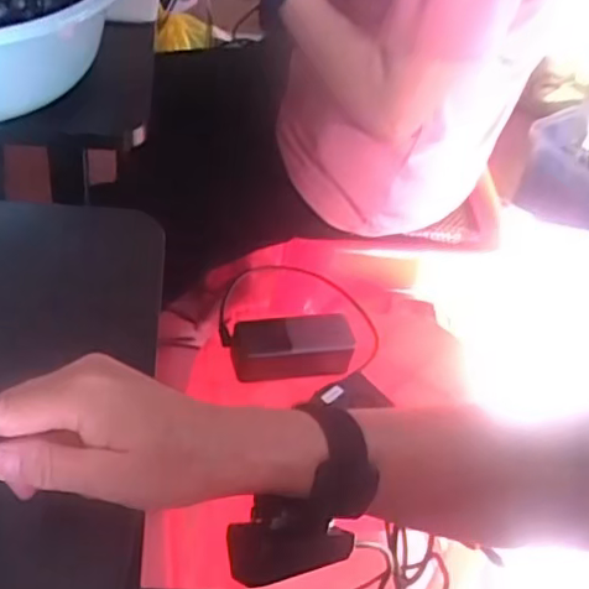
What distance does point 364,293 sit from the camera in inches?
41.86

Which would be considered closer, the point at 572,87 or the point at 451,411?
the point at 451,411

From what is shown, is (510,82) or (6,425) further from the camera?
(510,82)

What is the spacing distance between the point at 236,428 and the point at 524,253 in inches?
47.11

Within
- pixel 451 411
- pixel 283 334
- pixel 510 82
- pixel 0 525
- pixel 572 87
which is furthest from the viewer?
pixel 572 87

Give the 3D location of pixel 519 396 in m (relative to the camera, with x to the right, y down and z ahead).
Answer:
(0.396, 0.193, 1.344)

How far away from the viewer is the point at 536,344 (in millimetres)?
1390

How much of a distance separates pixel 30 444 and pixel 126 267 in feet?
0.715

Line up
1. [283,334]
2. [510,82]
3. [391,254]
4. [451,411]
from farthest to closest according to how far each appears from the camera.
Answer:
[391,254] > [510,82] > [283,334] > [451,411]

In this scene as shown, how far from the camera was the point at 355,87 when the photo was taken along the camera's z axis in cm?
92.0

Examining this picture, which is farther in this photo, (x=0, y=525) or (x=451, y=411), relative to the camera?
(x=451, y=411)

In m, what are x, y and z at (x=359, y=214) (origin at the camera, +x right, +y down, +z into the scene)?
(0.073, -0.089, 0.908)

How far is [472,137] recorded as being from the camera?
2.990ft

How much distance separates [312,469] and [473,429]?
97 millimetres

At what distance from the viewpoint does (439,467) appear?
376 mm

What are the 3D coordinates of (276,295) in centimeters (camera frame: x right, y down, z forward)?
(-3.4, 0.7, 120.8)

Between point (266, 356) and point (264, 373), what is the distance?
1.01 inches

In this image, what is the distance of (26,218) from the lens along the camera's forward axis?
1.630 feet

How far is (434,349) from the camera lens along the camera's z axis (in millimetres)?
858

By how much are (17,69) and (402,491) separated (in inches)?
15.69

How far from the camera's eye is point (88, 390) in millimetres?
303

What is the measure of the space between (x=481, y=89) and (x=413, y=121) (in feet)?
0.288

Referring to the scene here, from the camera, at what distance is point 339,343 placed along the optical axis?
2.633 ft
